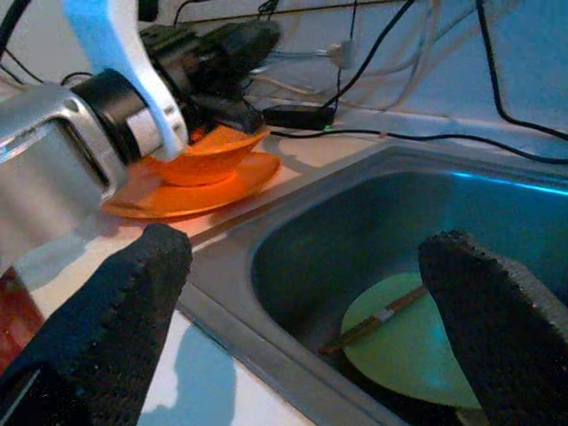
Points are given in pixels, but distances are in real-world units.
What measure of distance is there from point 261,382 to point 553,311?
0.16 m

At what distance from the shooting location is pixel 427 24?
0.48 m

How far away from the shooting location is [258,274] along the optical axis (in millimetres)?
309

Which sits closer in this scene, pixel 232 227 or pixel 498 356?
pixel 498 356

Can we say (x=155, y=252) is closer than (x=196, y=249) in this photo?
Yes

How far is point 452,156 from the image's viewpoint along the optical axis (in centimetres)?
48.1

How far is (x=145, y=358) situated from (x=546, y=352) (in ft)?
0.25

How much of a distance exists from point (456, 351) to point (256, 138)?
0.34 m

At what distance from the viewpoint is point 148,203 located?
39.3cm

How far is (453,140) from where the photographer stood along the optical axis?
0.52 m

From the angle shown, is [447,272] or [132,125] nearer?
[447,272]

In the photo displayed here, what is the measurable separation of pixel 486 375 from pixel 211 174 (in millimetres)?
362

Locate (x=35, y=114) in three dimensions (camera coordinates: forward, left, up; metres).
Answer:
(0.162, 0.114, 0.044)

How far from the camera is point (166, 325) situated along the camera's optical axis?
3.44 inches

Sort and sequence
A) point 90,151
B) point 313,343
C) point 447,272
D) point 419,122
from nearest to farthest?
point 447,272, point 90,151, point 313,343, point 419,122

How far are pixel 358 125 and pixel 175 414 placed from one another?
0.54 m

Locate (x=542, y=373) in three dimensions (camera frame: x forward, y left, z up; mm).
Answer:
(63, -46, -29)

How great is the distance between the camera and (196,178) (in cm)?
40.7

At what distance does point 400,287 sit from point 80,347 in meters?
0.47

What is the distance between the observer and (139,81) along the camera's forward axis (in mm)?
191

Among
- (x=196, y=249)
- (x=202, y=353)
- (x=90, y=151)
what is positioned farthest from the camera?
(x=196, y=249)

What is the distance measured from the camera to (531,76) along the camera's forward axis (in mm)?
431

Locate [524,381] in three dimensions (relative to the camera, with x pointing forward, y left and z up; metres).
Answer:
(0.067, -0.045, -0.032)
